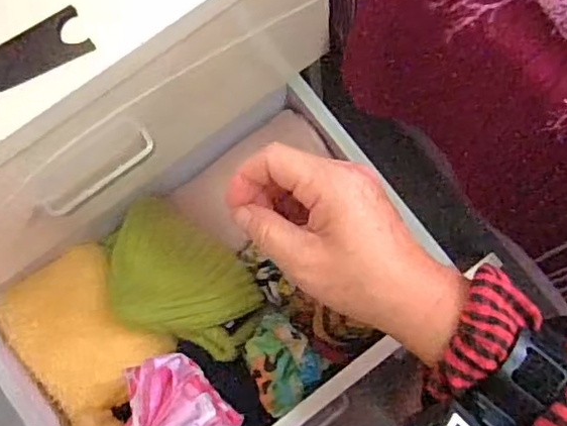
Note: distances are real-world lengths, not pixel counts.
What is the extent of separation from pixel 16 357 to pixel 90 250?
0.409 ft

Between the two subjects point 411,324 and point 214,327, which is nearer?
point 411,324

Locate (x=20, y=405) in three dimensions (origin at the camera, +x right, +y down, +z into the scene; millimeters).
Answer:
(-247, 183, 606)

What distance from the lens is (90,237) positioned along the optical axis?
26.06 inches

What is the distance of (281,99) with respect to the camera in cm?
70.0

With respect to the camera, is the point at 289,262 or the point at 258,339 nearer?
the point at 289,262

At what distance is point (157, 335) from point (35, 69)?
299 mm

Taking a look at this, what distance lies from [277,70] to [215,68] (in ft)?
0.407

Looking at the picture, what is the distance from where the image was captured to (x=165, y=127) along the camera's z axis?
0.789 metres

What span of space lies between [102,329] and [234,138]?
0.792 feet

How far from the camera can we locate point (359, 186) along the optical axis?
0.303 m

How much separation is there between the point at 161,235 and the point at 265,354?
162 millimetres

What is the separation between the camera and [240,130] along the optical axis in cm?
69.5

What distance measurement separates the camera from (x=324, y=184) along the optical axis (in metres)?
0.302

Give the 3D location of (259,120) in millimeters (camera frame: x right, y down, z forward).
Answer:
(-25, -101, 701)

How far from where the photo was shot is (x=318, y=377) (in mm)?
616

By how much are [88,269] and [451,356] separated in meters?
0.449

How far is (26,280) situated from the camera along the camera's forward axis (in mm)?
629

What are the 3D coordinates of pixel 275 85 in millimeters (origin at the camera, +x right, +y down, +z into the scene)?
(-7, -137, 685)

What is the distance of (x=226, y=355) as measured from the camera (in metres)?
0.626

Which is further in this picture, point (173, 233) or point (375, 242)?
point (173, 233)
